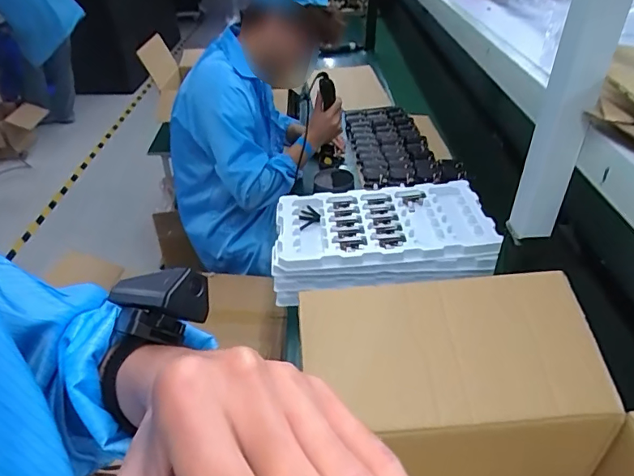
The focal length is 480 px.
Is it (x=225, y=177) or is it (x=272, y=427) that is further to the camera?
(x=225, y=177)

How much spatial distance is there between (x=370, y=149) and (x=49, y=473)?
1.274 m

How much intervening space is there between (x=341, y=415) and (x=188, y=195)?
1403 millimetres

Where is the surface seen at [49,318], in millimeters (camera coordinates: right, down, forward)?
(-171, 51, 305)

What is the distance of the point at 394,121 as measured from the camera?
1.564 m

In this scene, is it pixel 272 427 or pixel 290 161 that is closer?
pixel 272 427

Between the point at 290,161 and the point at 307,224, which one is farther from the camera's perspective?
the point at 290,161

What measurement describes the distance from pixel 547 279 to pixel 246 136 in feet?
3.143

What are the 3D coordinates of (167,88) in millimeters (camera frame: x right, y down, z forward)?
(-669, -667, 2134)

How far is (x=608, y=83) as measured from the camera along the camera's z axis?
48.2cm

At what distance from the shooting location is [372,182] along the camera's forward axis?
1328 mm

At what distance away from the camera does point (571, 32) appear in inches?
18.22

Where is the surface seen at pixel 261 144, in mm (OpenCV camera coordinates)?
(-158, -265, 1355)

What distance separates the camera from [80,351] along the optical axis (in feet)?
0.927

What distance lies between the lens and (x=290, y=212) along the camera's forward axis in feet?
3.471

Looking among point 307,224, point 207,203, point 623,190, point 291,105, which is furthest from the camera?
point 291,105

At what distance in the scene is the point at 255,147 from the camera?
1.323 meters

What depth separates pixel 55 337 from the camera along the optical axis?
1.007 feet

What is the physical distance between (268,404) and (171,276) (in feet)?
0.505

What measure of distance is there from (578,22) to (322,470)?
474 millimetres

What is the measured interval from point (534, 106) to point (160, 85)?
1.868 meters

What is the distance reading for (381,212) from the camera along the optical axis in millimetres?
1017

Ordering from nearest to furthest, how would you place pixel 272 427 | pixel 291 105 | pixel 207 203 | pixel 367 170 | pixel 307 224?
pixel 272 427
pixel 307 224
pixel 367 170
pixel 207 203
pixel 291 105
